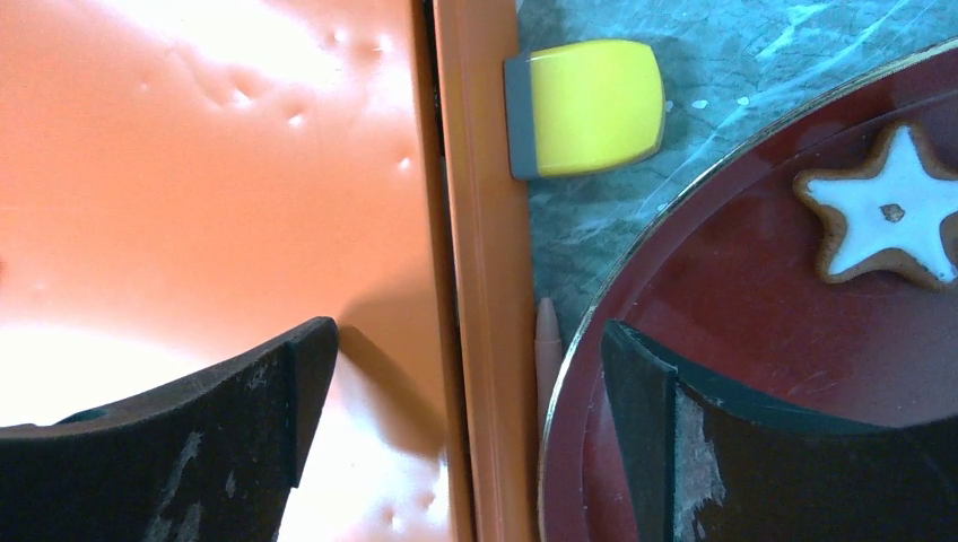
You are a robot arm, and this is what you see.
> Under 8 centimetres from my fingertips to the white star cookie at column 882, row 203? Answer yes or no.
no
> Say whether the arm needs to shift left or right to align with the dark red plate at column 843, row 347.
right
